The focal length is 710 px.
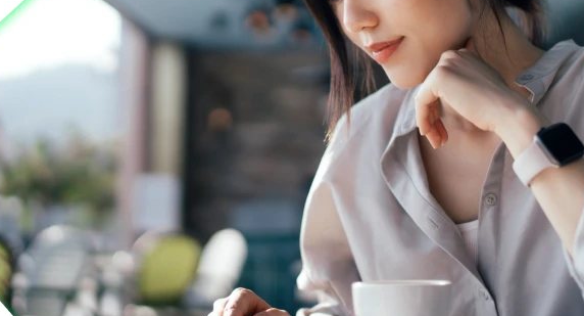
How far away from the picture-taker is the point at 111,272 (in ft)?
11.7

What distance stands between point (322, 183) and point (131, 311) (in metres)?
2.52

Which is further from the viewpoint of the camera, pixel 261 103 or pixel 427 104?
pixel 261 103

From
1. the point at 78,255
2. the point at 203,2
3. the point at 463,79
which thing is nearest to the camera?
the point at 463,79

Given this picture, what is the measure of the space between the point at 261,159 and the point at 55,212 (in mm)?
1871

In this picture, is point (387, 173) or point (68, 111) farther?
point (68, 111)

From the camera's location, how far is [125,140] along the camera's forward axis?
632cm

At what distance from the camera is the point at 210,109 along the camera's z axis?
6.73 m

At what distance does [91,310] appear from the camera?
2945 millimetres

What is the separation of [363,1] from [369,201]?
0.79 feet

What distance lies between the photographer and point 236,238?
155 inches

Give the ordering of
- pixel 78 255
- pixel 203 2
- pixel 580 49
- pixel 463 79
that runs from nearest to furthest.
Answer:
1. pixel 463 79
2. pixel 580 49
3. pixel 78 255
4. pixel 203 2

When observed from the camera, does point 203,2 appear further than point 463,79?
Yes

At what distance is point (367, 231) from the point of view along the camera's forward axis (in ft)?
2.70

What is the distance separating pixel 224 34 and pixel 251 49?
34 centimetres

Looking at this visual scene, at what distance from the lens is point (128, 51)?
6435 mm

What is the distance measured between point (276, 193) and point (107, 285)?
3615 mm

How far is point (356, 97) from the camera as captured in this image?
3.44ft

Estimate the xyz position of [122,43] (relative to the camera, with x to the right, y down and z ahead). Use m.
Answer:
(-1.49, -1.00, 6.29)

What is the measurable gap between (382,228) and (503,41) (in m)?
0.25

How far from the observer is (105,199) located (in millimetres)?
6190

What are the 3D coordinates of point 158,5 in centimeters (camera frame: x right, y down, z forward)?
(-108, -124, 582)

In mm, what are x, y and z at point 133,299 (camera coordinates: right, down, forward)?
(-725, 644, 3282)
